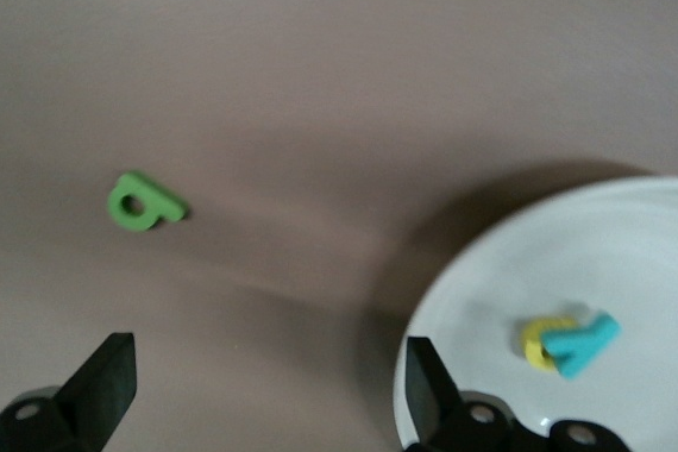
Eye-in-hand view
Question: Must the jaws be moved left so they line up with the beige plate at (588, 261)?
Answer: no

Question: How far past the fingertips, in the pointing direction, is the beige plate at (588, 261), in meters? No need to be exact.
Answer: That'd be 0.05 meters.

